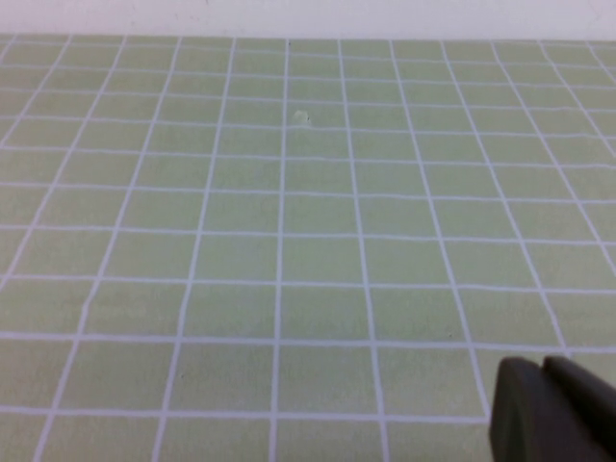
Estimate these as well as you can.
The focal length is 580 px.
**From where the camera stands, is the spot at pixel (205, 82) or the spot at pixel (18, 262) closer?**
The spot at pixel (18, 262) is closer to the camera.

**Please verify whether the lens is less than 20 centimeters from the spot at pixel (127, 217).**
No

**What's the 3D distance the spot at pixel (127, 217) to the spot at pixel (593, 105)?**
Somewhere around 38.5 centimeters.

